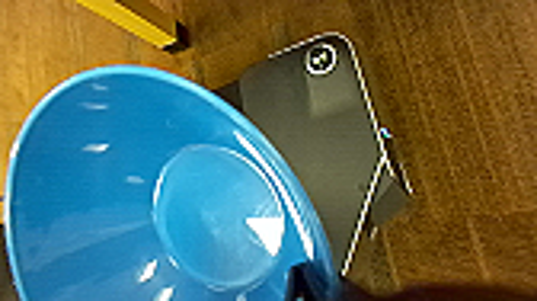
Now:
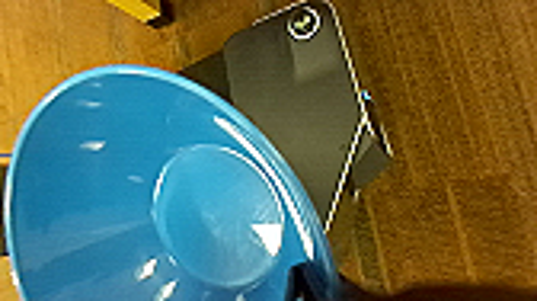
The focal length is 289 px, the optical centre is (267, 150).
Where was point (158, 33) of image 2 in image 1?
[174, 59]
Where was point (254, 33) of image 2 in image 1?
[269, 66]
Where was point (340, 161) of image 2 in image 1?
[359, 200]
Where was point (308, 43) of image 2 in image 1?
[325, 78]
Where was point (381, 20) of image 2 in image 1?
[397, 49]
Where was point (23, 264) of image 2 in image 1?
moved
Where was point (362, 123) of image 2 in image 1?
[381, 162]
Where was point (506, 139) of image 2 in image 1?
[532, 174]
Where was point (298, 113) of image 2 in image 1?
[315, 149]
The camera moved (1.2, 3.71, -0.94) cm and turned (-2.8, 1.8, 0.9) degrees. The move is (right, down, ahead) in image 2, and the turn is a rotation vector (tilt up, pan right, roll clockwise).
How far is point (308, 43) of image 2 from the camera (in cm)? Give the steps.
Same point in image 1: (325, 78)
Lens distortion: small
With the camera's turn undone = (325, 78) rotated by (2.8, -1.8, -0.9) degrees = (315, 62)
Parallax in y = 62 - 43 = 19 px
Pixels from centre = 62 - 150 = -88 px
Depth = (focal length × move down - pixels from centre × move ahead) / parallax = (289 × 3.71 - (-88) × (-0.94)) / 19 = (1072.19 - 82.72) / 19 = 989.47 / 19 = 52.1 cm
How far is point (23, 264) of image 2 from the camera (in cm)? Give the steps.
Same point in image 1: it moved, so can't triangulate
Estimated depth ≈ 16.2 cm
